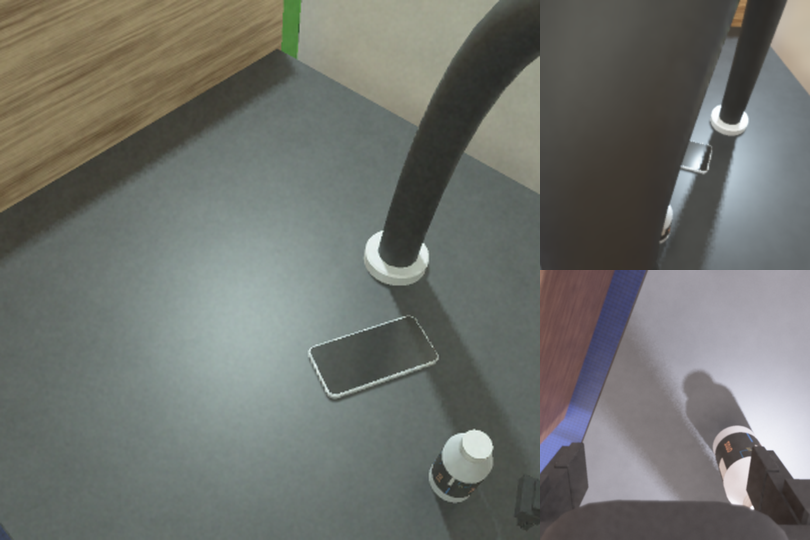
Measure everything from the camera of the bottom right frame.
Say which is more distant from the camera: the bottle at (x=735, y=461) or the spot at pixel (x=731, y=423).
spot at pixel (x=731, y=423)
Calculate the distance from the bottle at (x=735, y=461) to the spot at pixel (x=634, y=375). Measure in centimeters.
12.7
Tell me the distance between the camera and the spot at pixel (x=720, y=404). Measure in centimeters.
27.3
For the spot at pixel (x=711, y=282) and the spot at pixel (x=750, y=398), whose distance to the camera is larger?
spot at pixel (x=750, y=398)
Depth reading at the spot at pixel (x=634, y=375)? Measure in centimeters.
26.0
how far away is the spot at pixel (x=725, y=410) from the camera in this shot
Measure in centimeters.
27.6
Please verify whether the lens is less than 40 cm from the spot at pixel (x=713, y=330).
yes
